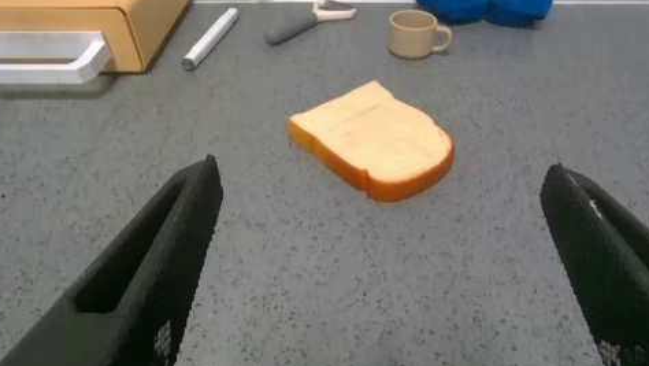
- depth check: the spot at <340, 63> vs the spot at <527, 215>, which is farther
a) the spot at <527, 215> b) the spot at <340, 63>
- b)
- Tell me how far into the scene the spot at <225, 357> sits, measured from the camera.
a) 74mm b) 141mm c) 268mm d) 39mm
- c)
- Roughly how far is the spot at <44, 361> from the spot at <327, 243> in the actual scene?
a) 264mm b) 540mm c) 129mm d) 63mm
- a)
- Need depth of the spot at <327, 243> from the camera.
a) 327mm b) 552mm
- a)
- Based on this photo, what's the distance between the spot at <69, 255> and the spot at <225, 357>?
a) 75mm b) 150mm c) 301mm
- b)
